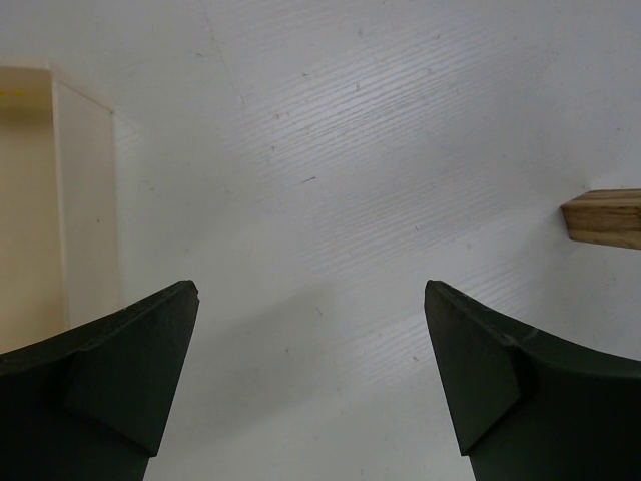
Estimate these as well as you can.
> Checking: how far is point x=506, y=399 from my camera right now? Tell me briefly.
Along the camera's viewing axis, point x=506, y=399 is 8.5 centimeters out.
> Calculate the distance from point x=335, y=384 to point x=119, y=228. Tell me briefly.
The 3D distance between point x=335, y=384 and point x=119, y=228 comes to 17.3 centimeters.
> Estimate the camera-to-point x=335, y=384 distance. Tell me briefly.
Measured from the camera, point x=335, y=384 is 27.2 centimeters away.
